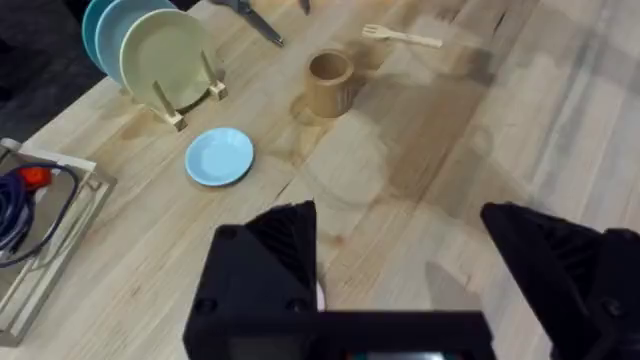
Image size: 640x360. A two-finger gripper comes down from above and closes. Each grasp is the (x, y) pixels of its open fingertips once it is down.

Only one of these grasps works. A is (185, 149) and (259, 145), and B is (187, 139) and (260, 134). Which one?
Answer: A

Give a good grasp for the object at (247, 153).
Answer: [[185, 176], [256, 143]]

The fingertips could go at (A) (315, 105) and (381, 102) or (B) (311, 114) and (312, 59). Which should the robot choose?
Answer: B

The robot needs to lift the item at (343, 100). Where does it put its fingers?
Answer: [[297, 86], [361, 84]]

